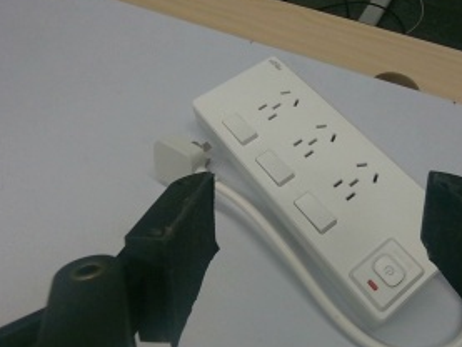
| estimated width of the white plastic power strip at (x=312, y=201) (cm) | 9 |
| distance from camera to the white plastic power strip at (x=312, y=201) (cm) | 24 |
